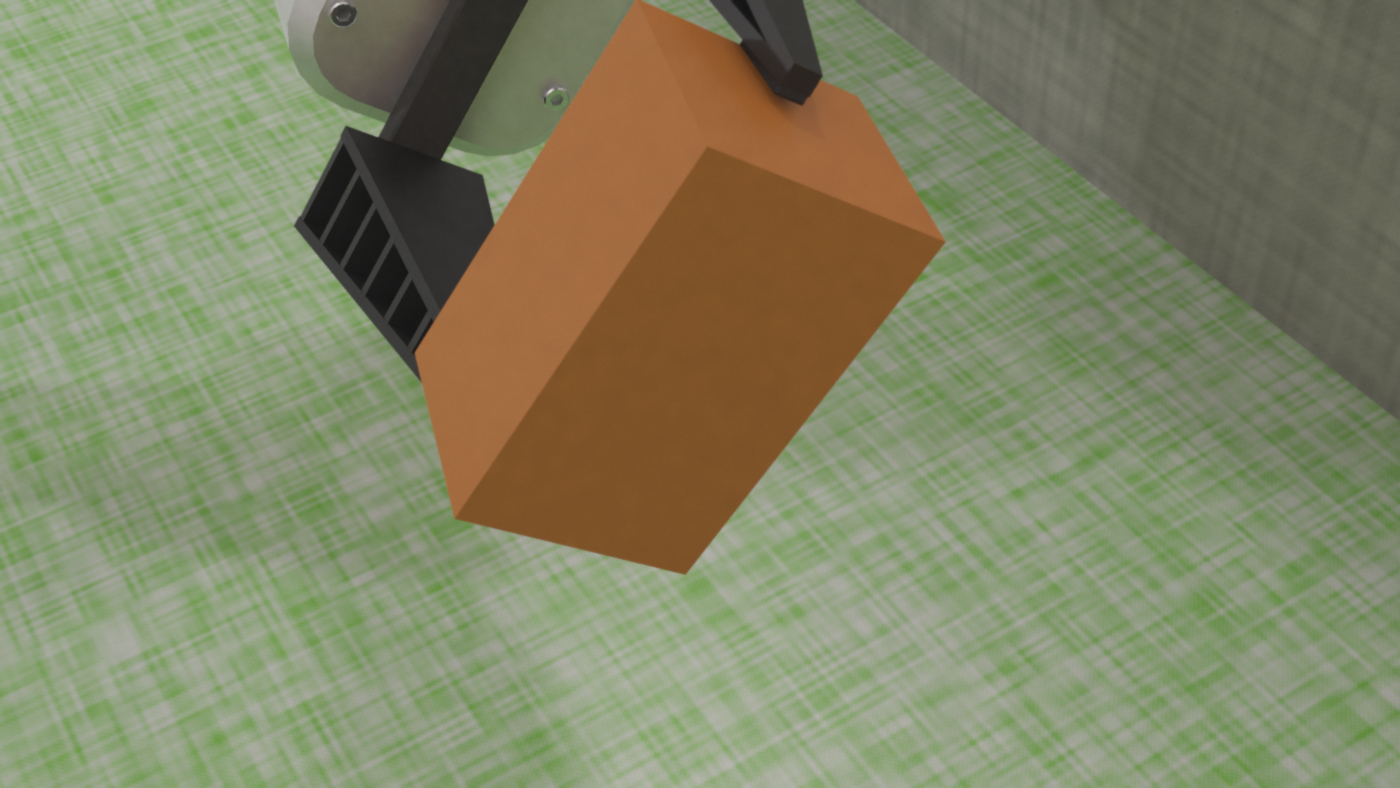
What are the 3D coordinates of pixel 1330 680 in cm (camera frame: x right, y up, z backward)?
(15.5, -7.0, -44.6)

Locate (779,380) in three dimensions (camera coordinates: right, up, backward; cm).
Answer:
(1.1, 0.2, -24.2)

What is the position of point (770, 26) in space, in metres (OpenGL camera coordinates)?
(0.009, 0.048, -0.239)

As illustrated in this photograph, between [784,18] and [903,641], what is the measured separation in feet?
0.814

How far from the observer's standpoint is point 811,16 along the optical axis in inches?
26.12

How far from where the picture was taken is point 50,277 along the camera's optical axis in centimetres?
57.2

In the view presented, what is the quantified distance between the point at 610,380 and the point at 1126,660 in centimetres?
25.7

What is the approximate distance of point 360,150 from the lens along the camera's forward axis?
32.6 cm

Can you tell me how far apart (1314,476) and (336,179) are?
29.0 cm

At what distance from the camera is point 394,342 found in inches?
11.90

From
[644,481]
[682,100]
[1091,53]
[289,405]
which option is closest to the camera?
[682,100]

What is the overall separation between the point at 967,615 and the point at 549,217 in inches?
9.91

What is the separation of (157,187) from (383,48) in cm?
29.9

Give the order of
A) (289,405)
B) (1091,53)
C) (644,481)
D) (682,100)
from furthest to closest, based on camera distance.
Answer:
(1091,53)
(289,405)
(644,481)
(682,100)

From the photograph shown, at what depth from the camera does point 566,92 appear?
0.346 metres

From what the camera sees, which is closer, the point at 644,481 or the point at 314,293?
the point at 644,481

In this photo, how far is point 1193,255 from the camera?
1.830 feet

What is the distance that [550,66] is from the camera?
0.344m

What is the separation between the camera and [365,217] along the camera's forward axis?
12.56 inches

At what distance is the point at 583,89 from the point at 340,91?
0.103 m

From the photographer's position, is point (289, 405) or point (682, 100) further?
point (289, 405)

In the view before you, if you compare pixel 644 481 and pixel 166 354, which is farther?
pixel 166 354

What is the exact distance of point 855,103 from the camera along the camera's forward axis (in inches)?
10.05
